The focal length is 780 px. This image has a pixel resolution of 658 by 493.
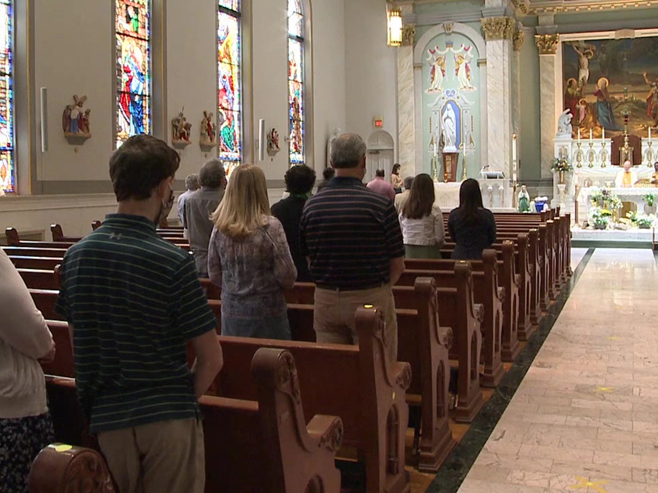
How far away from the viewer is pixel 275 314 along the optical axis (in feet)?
13.1

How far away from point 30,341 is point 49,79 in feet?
31.4

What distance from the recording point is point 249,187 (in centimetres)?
386

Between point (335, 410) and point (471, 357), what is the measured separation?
2.12 metres

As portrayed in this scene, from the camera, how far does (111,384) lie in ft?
7.36

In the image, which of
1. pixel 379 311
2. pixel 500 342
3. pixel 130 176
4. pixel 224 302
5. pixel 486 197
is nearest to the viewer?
pixel 130 176

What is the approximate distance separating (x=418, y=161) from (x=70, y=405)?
60.3ft

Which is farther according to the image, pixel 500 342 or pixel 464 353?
pixel 500 342

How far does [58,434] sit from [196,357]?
2.63 feet

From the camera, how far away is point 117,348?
2.22 m

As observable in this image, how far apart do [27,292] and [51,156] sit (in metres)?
9.39

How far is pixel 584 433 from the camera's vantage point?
489cm

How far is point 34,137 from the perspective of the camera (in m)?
10.9

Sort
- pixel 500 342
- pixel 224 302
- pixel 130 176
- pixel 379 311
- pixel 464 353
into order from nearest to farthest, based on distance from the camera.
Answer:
pixel 130 176, pixel 379 311, pixel 224 302, pixel 464 353, pixel 500 342

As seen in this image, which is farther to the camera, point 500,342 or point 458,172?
point 458,172

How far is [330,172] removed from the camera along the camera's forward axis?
7.36 m

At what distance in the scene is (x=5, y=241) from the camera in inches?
395

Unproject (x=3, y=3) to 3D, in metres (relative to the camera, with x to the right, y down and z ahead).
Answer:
(-4.37, -3.26, 10.57)

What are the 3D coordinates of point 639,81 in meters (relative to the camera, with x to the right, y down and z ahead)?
(8.39, -4.47, 21.06)

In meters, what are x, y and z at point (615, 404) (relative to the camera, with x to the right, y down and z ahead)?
(2.03, 1.12, 5.52)

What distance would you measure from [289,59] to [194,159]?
5049 mm

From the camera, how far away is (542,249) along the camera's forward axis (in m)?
9.17

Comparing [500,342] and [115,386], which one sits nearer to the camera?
[115,386]
